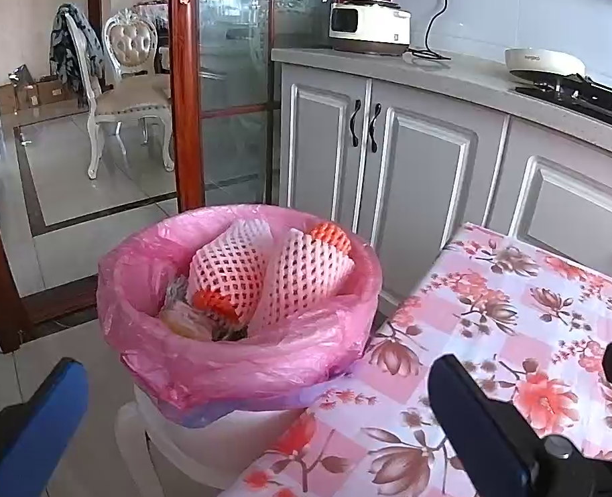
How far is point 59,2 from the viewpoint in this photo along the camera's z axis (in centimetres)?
391.9

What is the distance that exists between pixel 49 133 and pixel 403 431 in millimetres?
4034

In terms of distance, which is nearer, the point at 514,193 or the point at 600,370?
the point at 600,370

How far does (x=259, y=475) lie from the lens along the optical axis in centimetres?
26.4

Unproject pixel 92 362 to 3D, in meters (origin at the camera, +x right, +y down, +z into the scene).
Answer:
(-0.623, 0.340, 1.071)

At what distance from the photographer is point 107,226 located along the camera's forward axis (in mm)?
1790

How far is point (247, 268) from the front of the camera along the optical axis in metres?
0.404

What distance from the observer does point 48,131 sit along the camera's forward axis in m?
3.330

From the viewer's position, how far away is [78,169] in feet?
7.999

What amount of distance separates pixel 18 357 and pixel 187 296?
1016 millimetres

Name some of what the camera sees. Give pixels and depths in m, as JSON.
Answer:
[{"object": "counter", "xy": [546, 458], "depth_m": 0.065}, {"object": "white stool", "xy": [141, 461], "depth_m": 0.535}]

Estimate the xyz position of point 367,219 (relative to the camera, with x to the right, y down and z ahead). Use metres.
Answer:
(0.172, -0.081, 1.144)

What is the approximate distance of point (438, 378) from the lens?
4.12 inches

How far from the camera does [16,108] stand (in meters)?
3.954

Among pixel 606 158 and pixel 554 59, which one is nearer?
pixel 606 158

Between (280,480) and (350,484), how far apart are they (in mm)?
51

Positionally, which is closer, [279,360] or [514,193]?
[279,360]

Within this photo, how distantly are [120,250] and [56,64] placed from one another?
2414mm
